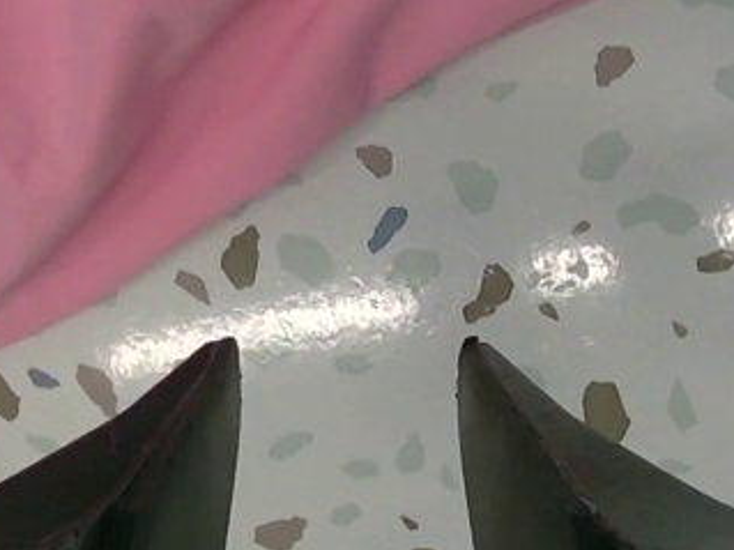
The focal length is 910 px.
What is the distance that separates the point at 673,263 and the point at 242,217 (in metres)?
0.121

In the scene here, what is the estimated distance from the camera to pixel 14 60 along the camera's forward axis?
22.9 centimetres

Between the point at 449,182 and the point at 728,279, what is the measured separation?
0.252 feet

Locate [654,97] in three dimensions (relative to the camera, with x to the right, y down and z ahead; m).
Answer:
(0.072, -0.044, 0.226)

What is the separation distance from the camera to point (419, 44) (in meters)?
0.222

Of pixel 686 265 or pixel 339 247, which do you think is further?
pixel 339 247

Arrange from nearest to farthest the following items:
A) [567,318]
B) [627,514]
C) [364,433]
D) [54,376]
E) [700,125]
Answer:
[627,514] → [700,125] → [567,318] → [364,433] → [54,376]

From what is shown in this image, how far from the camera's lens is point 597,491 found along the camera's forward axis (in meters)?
0.085

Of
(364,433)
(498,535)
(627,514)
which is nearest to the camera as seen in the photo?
(627,514)

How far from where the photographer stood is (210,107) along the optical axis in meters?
0.237

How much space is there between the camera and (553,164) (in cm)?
23.8

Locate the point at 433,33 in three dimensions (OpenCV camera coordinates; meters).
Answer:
(0.016, -0.059, 0.219)

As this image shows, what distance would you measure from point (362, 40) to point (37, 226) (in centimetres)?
10.0

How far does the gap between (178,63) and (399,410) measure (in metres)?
0.121

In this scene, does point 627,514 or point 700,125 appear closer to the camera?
point 627,514

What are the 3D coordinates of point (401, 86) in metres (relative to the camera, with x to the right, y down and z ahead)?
(0.009, -0.048, 0.230)

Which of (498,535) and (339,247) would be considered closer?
(498,535)

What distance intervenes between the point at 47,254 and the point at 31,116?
0.043 meters

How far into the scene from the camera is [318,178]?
0.256 meters

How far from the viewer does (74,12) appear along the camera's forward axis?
21.3 centimetres

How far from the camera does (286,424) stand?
28.6 centimetres

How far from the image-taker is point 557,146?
0.774 feet

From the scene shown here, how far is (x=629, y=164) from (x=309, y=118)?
0.083 metres
